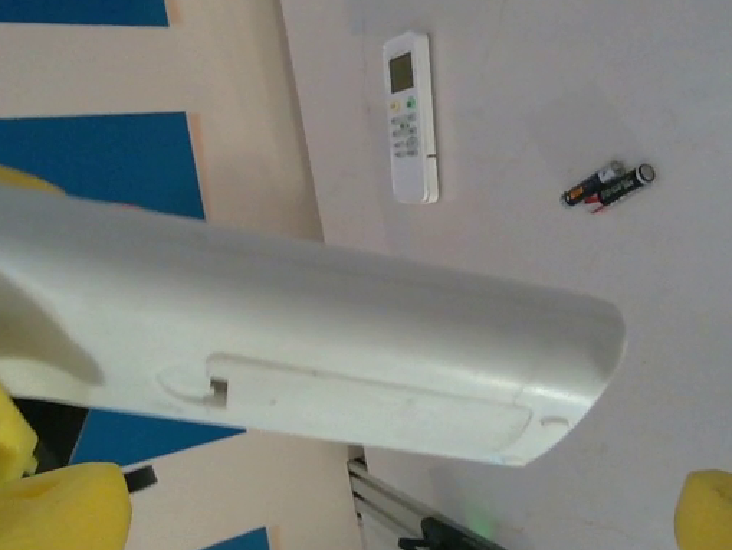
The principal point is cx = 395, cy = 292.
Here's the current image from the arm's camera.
Can you work out the 3D position of the white remote control relative to the camera? Please use x right, y up, z forward and give the numbers in cm.
Answer:
(0.9, 18.8, 44.5)
Locate the battery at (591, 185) in 3D relative to the camera. Output x, y, z in cm, where the axes are x right, y up, z forward.
Answer:
(10.8, 5.9, 30.9)
